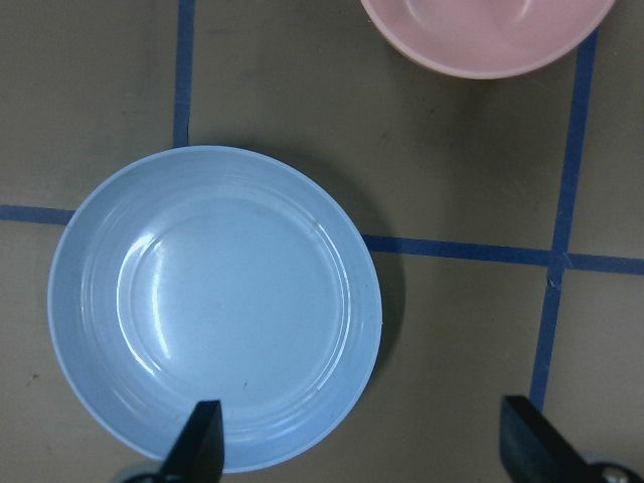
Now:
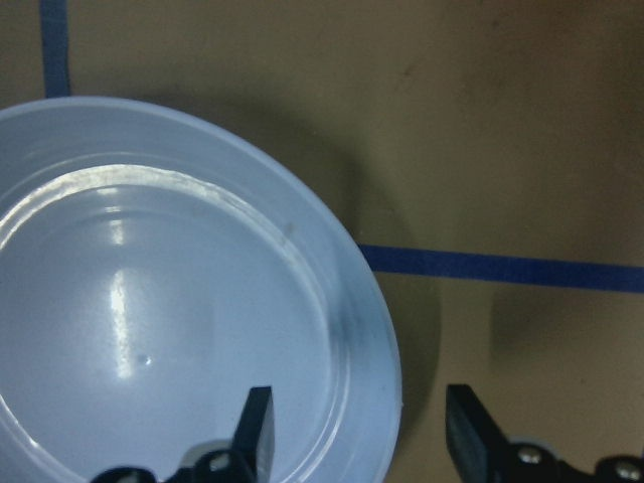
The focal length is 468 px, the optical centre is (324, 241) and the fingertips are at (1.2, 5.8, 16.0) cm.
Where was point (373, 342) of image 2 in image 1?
[365, 290]
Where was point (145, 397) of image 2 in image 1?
[220, 331]
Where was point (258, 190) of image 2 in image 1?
[300, 199]
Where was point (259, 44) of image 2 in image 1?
[301, 119]
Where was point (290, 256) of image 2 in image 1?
[315, 239]
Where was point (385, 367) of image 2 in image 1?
[372, 305]
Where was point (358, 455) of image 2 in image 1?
[356, 362]
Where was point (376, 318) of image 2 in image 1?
[367, 275]
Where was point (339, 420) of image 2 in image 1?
[343, 345]
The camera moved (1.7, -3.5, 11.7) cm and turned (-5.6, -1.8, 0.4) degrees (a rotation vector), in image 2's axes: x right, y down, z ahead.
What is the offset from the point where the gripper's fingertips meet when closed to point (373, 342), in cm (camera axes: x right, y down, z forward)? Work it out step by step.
In image 1: (365, 290)
Lens distortion: small
Without the rotation = (365, 290) rotated by (5.6, 1.8, -0.4) degrees = (380, 244)
Disparity in y = 244 − 342 = -98 px
Pixels from centre = 244 − 241 = 3 px
Depth = (focal length × move down − pixels from centre × move ahead) ÷ disparity = (468 × (-3.5) − 3 × 11.7) ÷ (-98) = (-1638 − 35.1) ÷ (-98) = -1673.1 ÷ (-98) = 17.1 cm
Right of the camera = (x − centre x) × depth ÷ focal length = (373 − 324) × 17.1 ÷ 468 = 1.8 cm
Down from the camera = (y − centre y) × depth ÷ focal length = (342 − 241) × 17.1 ÷ 468 = 3.7 cm
From the fingertips = (right, down, depth) − fingertips = (1.8, 3.7, 17.1) − (1.2, 5.8, 16.0) = (0.6, -2.1, 1.1) cm
Is that point where the fingertips would close? no
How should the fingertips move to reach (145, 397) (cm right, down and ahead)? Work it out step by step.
In image 1: (220, 331)
Lens distortion: small
Without the rotation = (220, 331) rotated by (5.6, 1.8, -0.4) degrees = (237, 285)
Disparity in y = 285 − 397 = -112 px
Pixels from centre = 285 − 241 = 44 px
Depth = (focal length × move down − pixels from centre × move ahead) ÷ disparity = (468 × (-3.5) − 44 × 11.7) ÷ (-112) = (-1638 − 514.8) ÷ (-112) = -2152.8 ÷ (-112) = 19.2 cm
Right of the camera = (x − centre x) × depth ÷ focal length = (145 − 324) × 19.2 ÷ 468 = -7.3 cm
Down from the camera = (y − centre y) × depth ÷ focal length = (397 − 241) × 19.2 ÷ 468 = 6.4 cm
From the fingertips = (right, down, depth) − fingertips = (-7.3, 6.4, 19.2) − (1.2, 5.8, 16.0) = (-8.5, 0.6, 3.2) cm
Is that point where the fingertips would close? no
